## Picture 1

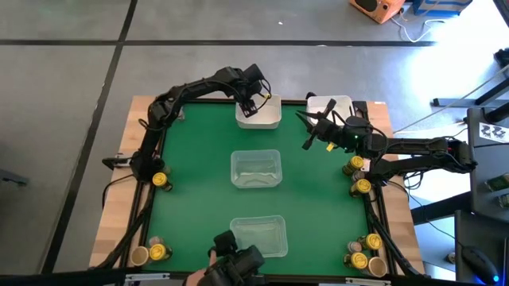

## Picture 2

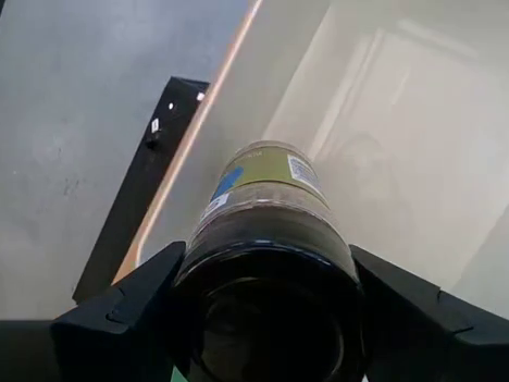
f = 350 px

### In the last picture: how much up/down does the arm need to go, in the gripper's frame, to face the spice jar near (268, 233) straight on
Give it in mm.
24 millimeters up

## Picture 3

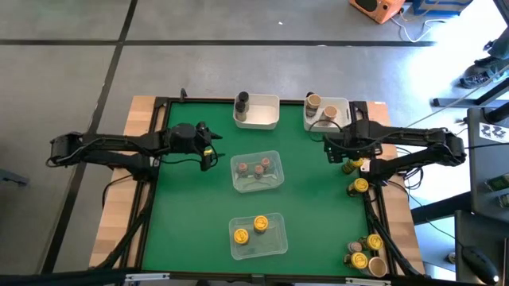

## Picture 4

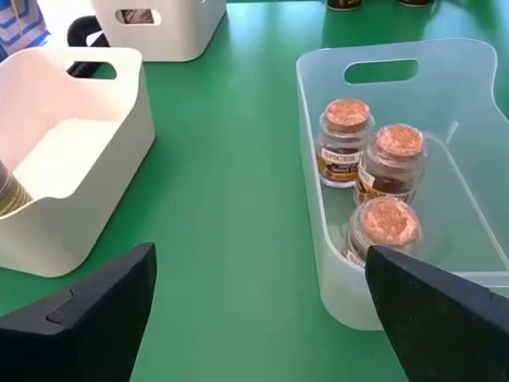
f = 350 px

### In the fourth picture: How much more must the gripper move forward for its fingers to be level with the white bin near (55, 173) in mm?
226 millimeters

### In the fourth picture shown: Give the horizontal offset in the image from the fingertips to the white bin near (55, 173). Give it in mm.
169 millimeters to the left

